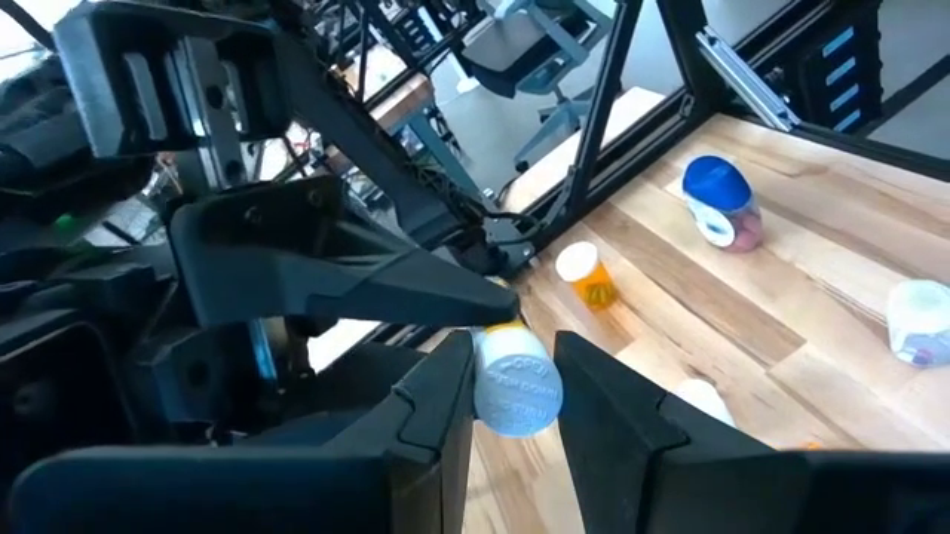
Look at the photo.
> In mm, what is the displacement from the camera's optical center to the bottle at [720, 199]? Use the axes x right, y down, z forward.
(218, -64, 430)
